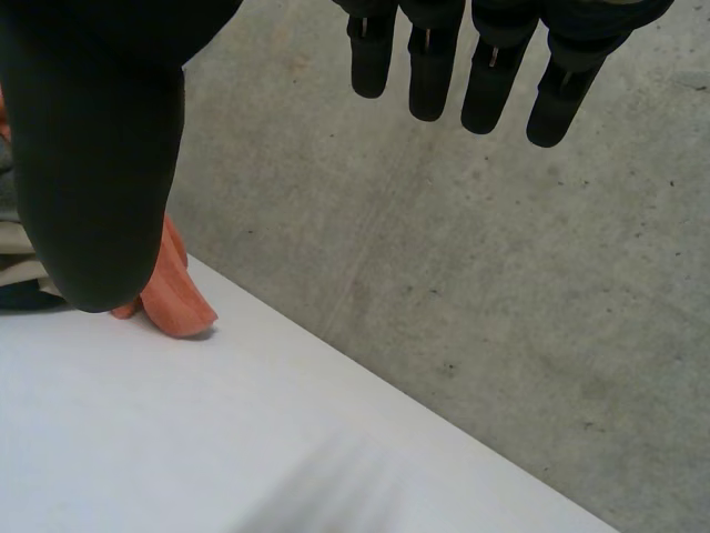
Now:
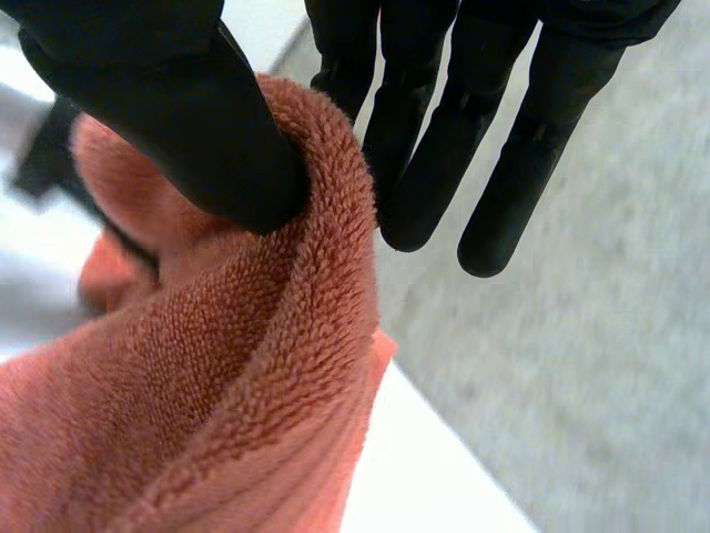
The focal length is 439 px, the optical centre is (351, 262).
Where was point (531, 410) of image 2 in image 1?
[516, 367]
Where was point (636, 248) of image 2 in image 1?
[569, 170]
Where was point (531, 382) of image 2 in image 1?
[508, 338]
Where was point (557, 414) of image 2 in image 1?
[543, 363]
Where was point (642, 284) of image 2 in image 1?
[586, 205]
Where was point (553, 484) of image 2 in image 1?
[559, 437]
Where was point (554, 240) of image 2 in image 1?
[487, 185]
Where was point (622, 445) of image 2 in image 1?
[615, 374]
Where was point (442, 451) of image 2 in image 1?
[439, 441]
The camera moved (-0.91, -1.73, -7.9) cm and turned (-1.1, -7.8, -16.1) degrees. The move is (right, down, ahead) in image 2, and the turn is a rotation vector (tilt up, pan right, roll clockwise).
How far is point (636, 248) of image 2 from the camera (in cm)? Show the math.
Match in image 1: (569, 170)
Lens distortion: small
With the camera's turn undone = (569, 170) rotated by (1.1, 7.8, 16.1) degrees = (670, 232)
Shift in x = 670 - 636 = 34 px
Pixels from centre = 670 - 351 = 319 px
Depth = (focal length × move right - pixels from centre × move ahead) / shift = (439 × (-0.91) - 319 × (-7.9)) / 34 = (-399.49 - (-2520.1)) / 34 = 2120.61 / 34 = 62.4 cm
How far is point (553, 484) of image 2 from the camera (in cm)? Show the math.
Match in image 1: (559, 437)
Lens distortion: small
With the camera's turn undone = (559, 437) rotated by (1.1, 7.8, 16.1) degrees = (573, 501)
Shift in x = 573 - 553 = 20 px
Pixels from centre = 573 - 351 = 222 px
Depth = (focal length × move right - pixels from centre × move ahead) / shift = (439 × (-0.91) - 222 × (-7.9)) / 20 = (-399.49 - (-1753.8)) / 20 = 1354.31 / 20 = 67.7 cm
